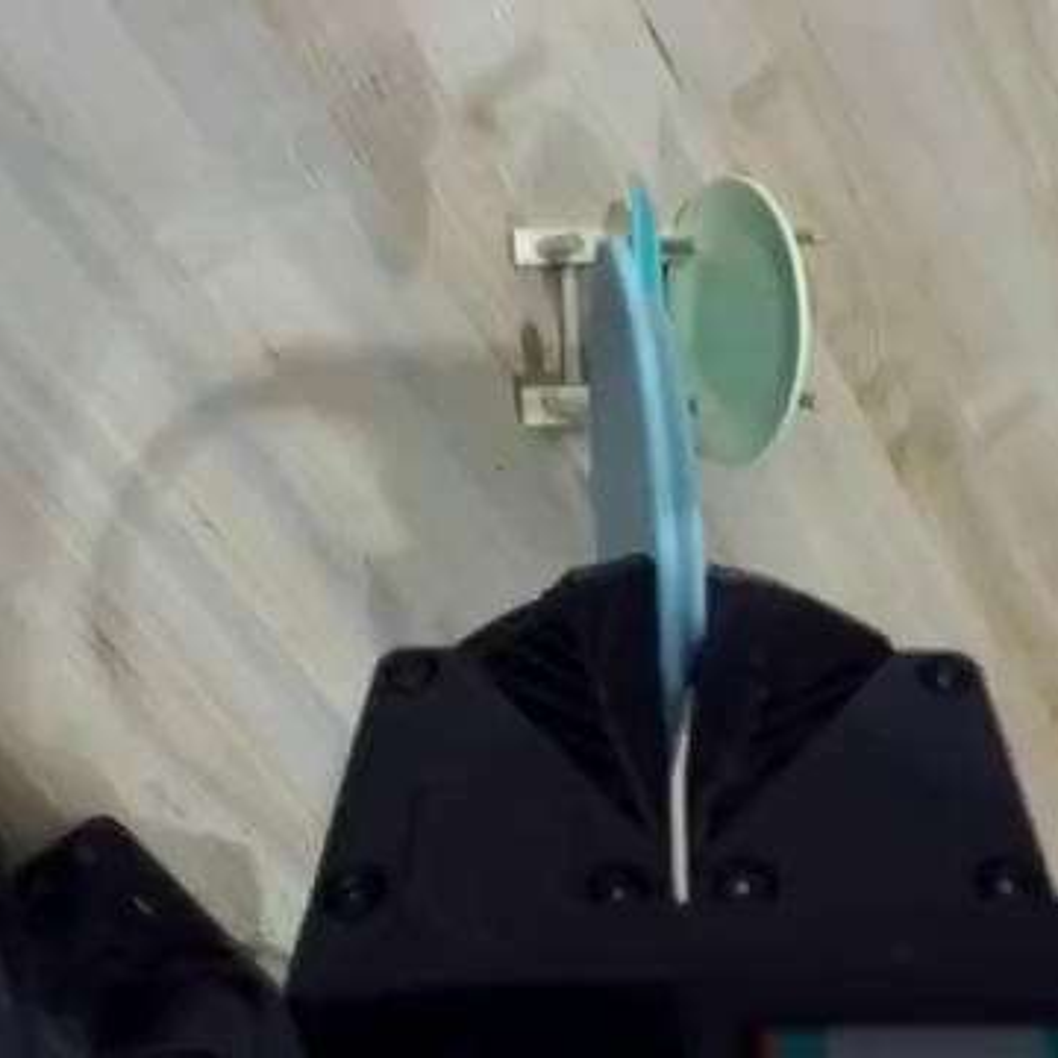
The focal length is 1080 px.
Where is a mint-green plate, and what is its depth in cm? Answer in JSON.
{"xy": [736, 280], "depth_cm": 41.8}
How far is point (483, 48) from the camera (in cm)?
44.4
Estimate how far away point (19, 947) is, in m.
0.44
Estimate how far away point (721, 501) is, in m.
0.51
